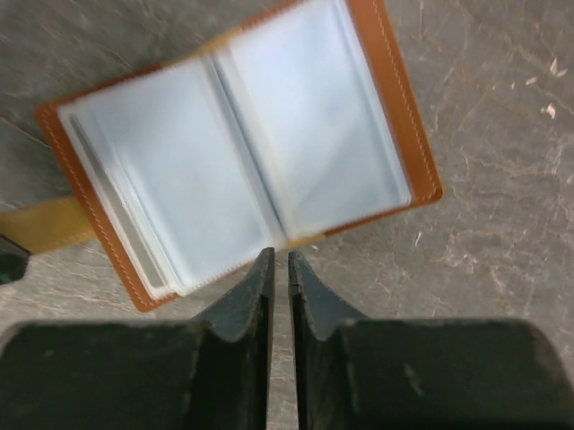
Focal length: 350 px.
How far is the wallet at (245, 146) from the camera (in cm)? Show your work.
Real size ≈ 15.8 cm
Edges: (83, 208), (408, 84)
Size in pixels = √((408 - 83)² + (208 - 84)²) = 348 px
Distance from the camera = focal length × real size / size in pixels = 350 × 15.8 / 348 = 15.9 cm
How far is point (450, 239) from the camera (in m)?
0.207
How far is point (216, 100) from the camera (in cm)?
16.0
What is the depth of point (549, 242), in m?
0.222
